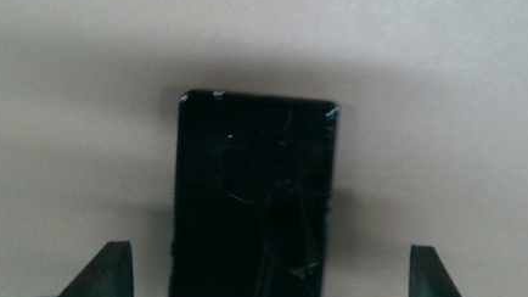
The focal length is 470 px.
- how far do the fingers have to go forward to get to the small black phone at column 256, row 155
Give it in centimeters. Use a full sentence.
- Along the tool axis, the small black phone at column 256, row 155 sits beyond the tool tip by 3.6 cm.
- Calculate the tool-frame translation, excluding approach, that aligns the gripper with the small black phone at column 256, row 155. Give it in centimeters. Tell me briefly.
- Move the gripper 1.0 cm left and 2.6 cm up.
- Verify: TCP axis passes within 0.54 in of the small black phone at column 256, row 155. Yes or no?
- No.
